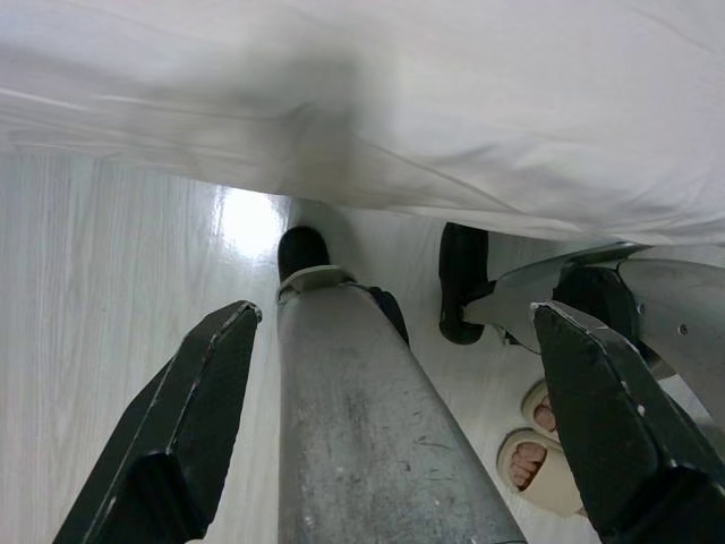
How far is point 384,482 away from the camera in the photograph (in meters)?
0.134

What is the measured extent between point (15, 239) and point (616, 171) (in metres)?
0.712

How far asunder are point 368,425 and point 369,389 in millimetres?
19

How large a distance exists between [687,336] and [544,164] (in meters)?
0.124

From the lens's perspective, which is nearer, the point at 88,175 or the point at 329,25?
the point at 329,25

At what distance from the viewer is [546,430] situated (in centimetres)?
73.0

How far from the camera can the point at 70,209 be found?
619 millimetres

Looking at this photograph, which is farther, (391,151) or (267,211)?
(267,211)

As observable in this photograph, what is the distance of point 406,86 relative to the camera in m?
0.208

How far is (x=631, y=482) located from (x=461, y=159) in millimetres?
177

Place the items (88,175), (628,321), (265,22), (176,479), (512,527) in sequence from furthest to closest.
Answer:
(88,175) → (628,321) → (265,22) → (512,527) → (176,479)

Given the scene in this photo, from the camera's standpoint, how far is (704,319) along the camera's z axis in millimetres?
243

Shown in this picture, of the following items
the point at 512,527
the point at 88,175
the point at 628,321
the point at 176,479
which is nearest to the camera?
the point at 176,479

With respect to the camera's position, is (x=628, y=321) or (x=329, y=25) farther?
(x=628, y=321)

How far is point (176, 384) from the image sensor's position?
7.6 centimetres

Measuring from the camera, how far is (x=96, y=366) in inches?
26.07

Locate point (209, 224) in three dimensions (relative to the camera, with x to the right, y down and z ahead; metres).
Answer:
(-0.218, -0.063, 0.639)

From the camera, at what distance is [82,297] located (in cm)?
64.2

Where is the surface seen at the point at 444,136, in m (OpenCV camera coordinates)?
(0.037, -0.064, 0.220)

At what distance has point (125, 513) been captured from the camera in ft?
0.205

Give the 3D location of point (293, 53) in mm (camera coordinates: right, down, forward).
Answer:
(-31, -92, 196)

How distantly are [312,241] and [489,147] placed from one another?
0.422 meters

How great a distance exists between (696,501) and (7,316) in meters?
0.788
